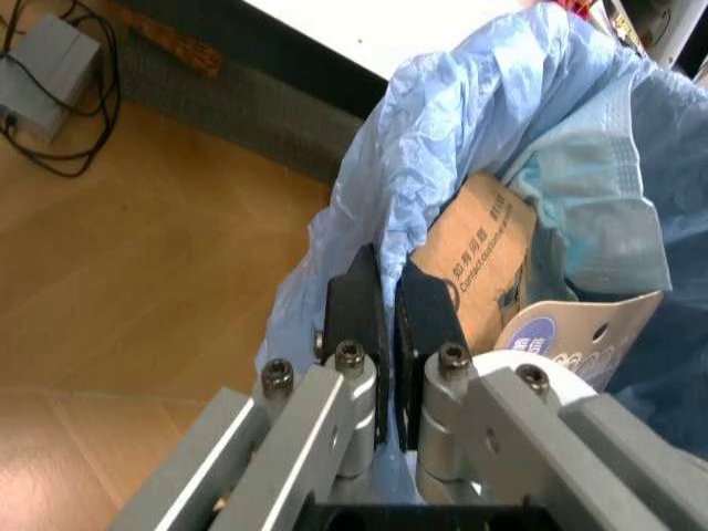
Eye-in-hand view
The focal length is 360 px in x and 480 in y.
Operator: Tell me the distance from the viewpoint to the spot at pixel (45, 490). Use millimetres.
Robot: Looks like 638 millimetres.
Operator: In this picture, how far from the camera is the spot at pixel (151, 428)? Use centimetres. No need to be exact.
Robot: It's about 74 centimetres away.
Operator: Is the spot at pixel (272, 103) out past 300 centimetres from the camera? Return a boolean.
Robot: false
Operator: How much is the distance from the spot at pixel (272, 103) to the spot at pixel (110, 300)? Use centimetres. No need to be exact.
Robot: 58 centimetres or so.
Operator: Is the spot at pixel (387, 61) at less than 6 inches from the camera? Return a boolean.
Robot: false
